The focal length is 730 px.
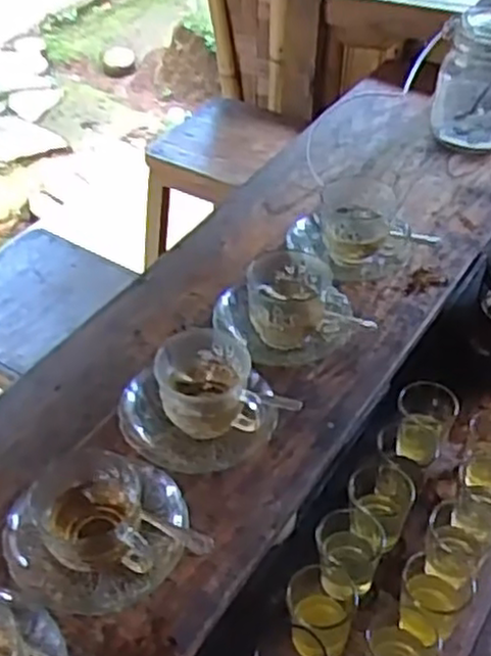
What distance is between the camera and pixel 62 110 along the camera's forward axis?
2.797 meters

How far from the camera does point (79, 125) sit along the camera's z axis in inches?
108.39

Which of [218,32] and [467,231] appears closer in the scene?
[467,231]

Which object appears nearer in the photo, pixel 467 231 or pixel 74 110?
pixel 467 231

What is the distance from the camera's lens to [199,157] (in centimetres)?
145.2

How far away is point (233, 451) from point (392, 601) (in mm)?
222

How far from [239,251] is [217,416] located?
50.4 cm

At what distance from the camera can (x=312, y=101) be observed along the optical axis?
1.569 m

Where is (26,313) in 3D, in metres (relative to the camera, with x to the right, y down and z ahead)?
(-0.348, -0.023, 1.149)

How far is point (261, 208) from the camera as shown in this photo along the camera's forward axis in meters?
1.148

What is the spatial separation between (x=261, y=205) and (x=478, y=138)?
326 mm

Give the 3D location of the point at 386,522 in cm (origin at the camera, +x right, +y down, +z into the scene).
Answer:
(13.4, 18.5, 69.3)

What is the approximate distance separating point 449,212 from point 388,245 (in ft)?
0.410

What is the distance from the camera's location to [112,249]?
2.661 metres

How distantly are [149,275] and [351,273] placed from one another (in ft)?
1.161

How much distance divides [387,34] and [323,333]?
35.73 inches

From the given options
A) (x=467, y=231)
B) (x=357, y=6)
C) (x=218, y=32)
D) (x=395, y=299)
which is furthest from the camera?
(x=218, y=32)

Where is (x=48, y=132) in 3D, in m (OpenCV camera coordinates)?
(-0.719, -0.710, 2.697)

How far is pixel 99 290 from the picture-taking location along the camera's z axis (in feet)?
3.863

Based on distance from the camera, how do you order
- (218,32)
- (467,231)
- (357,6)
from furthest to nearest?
(218,32), (357,6), (467,231)

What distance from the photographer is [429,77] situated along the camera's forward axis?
4.642 feet

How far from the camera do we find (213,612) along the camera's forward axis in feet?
1.763

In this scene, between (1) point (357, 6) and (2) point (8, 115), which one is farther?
(2) point (8, 115)
